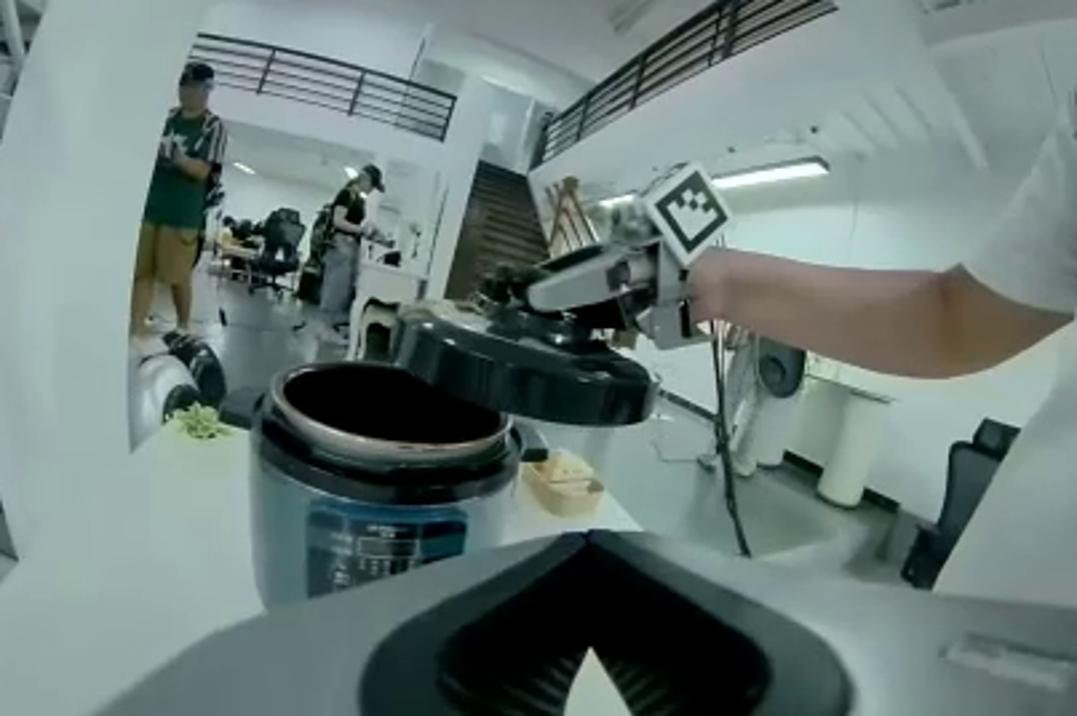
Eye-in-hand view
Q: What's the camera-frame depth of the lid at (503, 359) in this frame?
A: It's about 26.2 centimetres away.
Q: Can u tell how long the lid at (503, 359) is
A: Around 19.2 centimetres, longest side.
